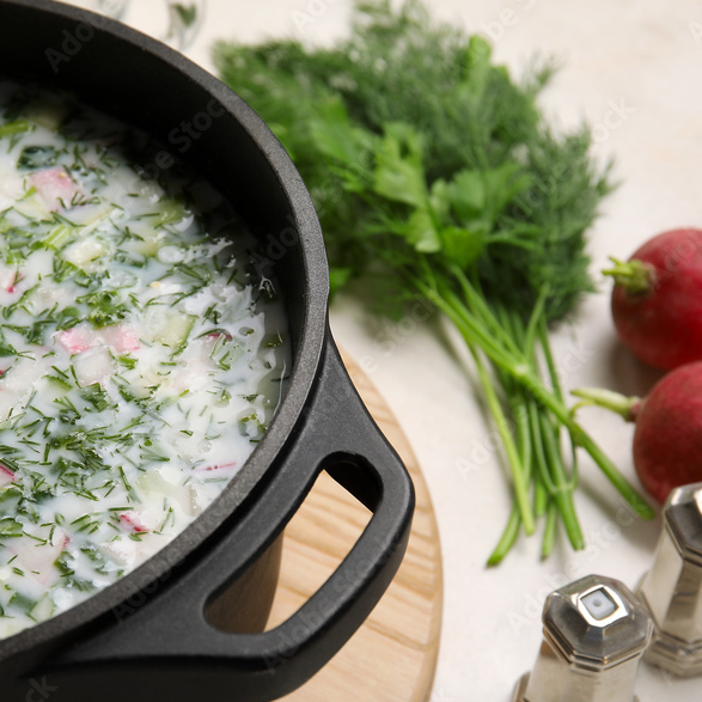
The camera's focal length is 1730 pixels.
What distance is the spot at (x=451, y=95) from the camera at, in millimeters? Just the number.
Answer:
527
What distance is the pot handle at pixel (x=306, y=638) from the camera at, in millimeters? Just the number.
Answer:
327
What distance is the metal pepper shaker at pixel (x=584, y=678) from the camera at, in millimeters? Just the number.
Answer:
411
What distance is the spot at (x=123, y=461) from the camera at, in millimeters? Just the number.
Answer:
381
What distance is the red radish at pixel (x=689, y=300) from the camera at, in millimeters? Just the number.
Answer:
491
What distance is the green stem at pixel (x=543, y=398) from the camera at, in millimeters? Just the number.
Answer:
489
